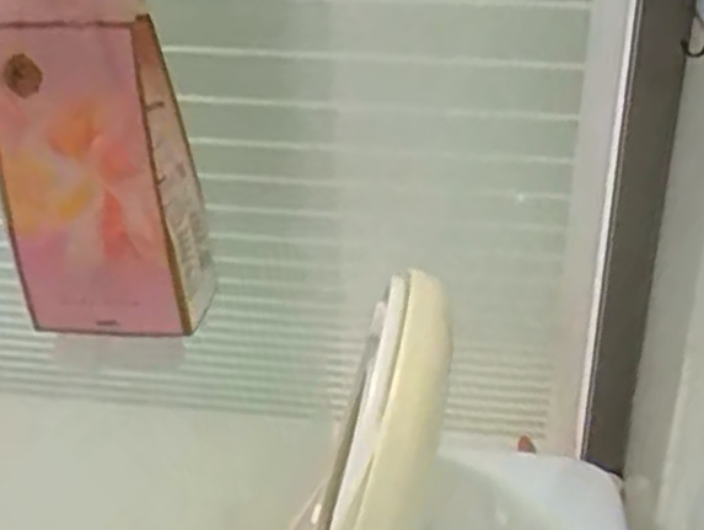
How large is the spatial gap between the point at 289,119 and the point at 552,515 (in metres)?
0.412

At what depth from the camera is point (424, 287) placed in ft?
1.818

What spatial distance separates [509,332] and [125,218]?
37.9cm

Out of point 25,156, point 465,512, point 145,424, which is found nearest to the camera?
point 465,512

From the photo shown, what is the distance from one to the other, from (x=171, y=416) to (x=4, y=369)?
19.4cm

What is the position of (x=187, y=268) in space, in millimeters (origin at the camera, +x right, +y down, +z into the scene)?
(-152, 4, 873)

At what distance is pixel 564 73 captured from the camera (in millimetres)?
736

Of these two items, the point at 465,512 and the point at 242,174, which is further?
the point at 242,174

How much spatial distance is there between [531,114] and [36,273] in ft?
1.547

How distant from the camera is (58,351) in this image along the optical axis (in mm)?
1021

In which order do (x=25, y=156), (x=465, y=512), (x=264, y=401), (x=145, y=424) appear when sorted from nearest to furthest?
1. (x=465, y=512)
2. (x=25, y=156)
3. (x=264, y=401)
4. (x=145, y=424)

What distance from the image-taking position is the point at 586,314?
3.618 ft

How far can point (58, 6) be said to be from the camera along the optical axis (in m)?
0.787

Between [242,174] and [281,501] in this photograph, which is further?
[281,501]

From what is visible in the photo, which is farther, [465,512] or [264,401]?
[264,401]

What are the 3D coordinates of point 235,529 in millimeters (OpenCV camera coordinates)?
(-139, 315, 1114)

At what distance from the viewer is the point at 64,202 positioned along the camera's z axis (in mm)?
839

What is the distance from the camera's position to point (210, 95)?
84.7cm

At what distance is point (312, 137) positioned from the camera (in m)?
0.847

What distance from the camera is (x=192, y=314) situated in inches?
34.72

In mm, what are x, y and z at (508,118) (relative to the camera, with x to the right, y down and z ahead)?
(133, -125, 787)

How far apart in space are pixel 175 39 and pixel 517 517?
50.2cm

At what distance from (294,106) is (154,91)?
0.401ft
